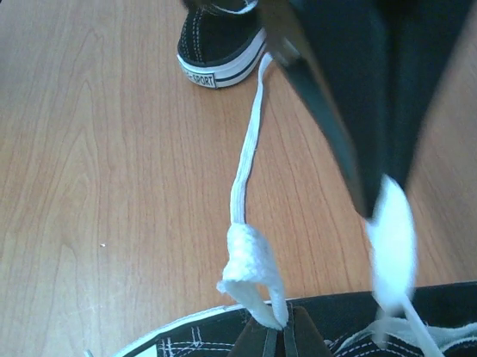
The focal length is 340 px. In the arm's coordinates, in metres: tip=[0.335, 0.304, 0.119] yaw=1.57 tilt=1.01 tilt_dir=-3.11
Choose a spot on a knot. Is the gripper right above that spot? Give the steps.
Knot: at (251, 266)
Where the gripper would land: (279, 325)
Error right in the picture ≈ -0.003 m
Error up in the picture ≈ 0.001 m
Picture right, in the arm's axes = (cos(yaw), sin(yaw)) = (cos(1.57), sin(1.57)) = (0.001, 1.000)
Picture up, in the arm's axes = (-sin(yaw), cos(yaw)) = (-1.000, 0.001)
Move = error right · picture right + error up · picture up = -0.003 · (0.001, 1.000) + 0.001 · (-1.000, 0.001) = (-0.001, -0.003) m
Target = tip + move = (0.335, 0.304) + (-0.001, -0.003) = (0.334, 0.301) m
Distance to move = √((-0.001)² + (-0.003)²) = 0.003 m
Lined up (within 0.02 m)? 0.003 < 0.02, so yes
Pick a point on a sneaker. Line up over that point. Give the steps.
Sneaker: at (220, 45)
Where the gripper would land: (279, 325)
Error right in the picture ≈ -0.053 m
Error up in the picture ≈ 0.232 m
Picture right, in the arm's axes = (cos(yaw), sin(yaw)) = (cos(1.57), sin(1.57)) = (0.001, 1.000)
Picture up, in the arm's axes = (-sin(yaw), cos(yaw)) = (-1.000, 0.001)
Move = error right · picture right + error up · picture up = -0.053 · (0.001, 1.000) + 0.232 · (-1.000, 0.001) = (-0.232, -0.053) m
Target = tip + move = (0.335, 0.304) + (-0.232, -0.053) = (0.103, 0.251) m
Distance to move = √((-0.232)² + (-0.053)²) = 0.238 m
Lined up already (within 0.02 m)? 0.238 ≥ 0.02, so no
